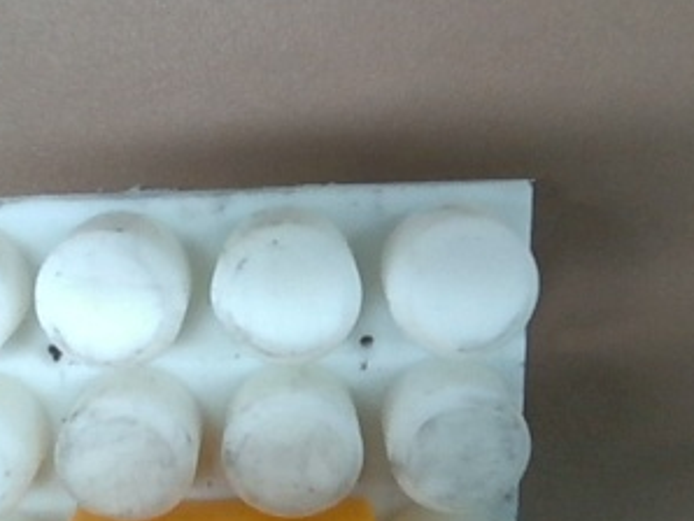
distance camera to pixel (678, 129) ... 7.2 inches.
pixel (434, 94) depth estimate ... 7.0 inches.
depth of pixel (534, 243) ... 7.3 inches.
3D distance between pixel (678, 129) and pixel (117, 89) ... 4.3 inches.
